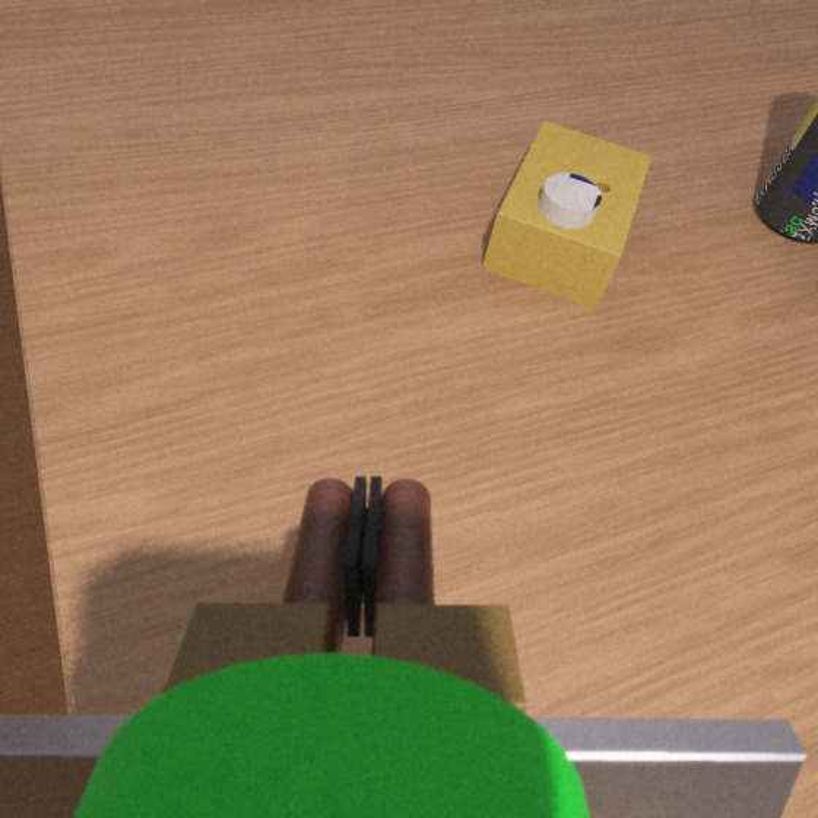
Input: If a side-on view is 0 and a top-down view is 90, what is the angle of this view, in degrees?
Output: 55
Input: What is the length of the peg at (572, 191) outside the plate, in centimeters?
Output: 1.1
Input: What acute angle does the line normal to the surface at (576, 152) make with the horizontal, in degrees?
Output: 90
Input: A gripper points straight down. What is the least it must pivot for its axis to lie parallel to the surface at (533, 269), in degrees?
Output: 0
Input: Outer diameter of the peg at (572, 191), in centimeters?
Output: 3.0
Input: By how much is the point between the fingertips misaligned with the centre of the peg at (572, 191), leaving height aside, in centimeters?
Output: 24.4
